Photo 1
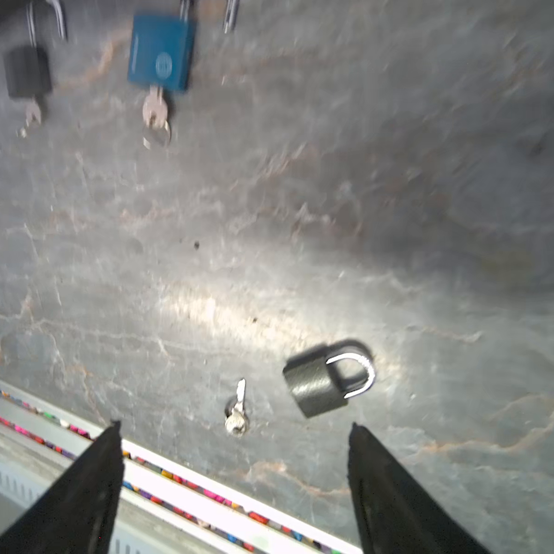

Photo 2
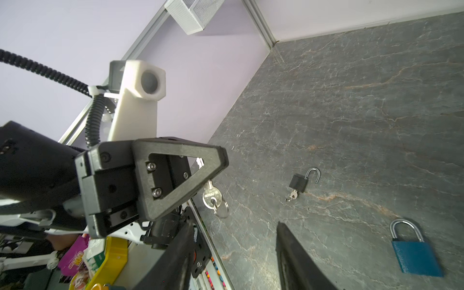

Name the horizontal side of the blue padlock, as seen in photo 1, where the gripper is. right
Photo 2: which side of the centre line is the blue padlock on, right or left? right
